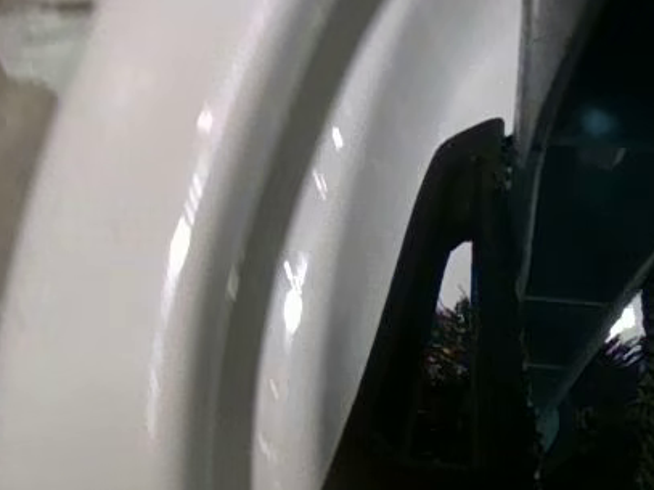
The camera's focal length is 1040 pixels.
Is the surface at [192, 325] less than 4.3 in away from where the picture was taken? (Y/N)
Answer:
N
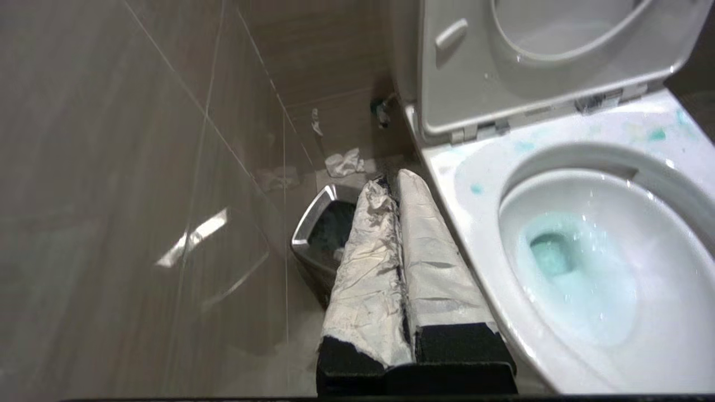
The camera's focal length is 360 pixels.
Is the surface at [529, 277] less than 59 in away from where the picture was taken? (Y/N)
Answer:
Y
